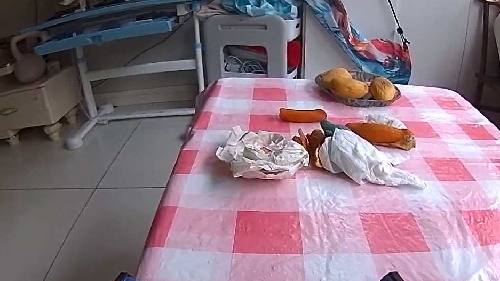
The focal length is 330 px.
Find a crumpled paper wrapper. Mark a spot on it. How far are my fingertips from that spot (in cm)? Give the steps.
Where the fingertips would meet: at (255, 273), depth: about 13.1 cm
Crumpled paper wrapper: at (264, 157), depth: about 32.7 cm
Ahead = object depth - fingertip depth = 32.7 - 13.1 = 19.6 cm
Right of the fingertips: about 0.9 cm
Down from the fingertips: about -6.5 cm
Straight-line distance = sqrt(ahead^2 + right^2 + down^2) = sqrt(19.6^2 + 0.9^2 + (-6.5)^2) = 20.7 cm
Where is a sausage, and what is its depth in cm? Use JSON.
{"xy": [303, 114], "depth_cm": 45.4}
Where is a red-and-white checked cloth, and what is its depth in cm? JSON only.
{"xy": [312, 225], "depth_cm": 28.5}
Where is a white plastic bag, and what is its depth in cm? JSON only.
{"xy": [358, 161], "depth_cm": 33.3}
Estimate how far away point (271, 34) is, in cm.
119.2
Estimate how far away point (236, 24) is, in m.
1.201
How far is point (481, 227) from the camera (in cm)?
27.0
